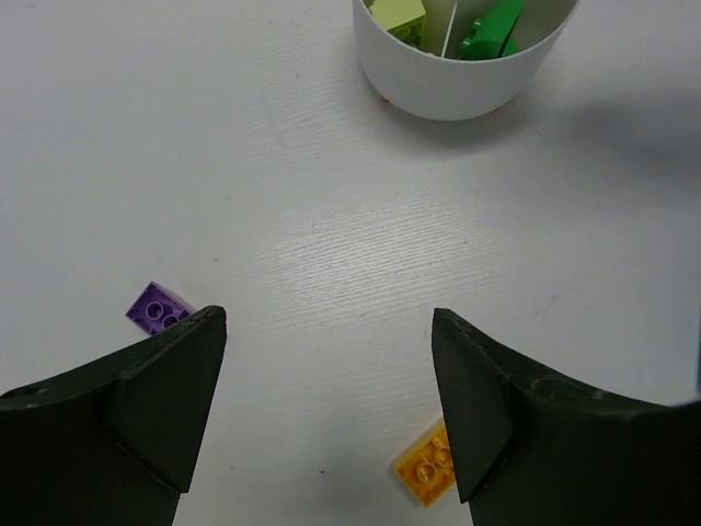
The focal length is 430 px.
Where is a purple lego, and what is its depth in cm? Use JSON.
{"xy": [157, 308], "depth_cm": 31.6}
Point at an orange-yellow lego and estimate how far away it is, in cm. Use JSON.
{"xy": [429, 475], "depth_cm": 28.4}
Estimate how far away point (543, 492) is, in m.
0.068
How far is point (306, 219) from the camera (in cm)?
34.2
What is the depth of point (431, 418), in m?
0.310
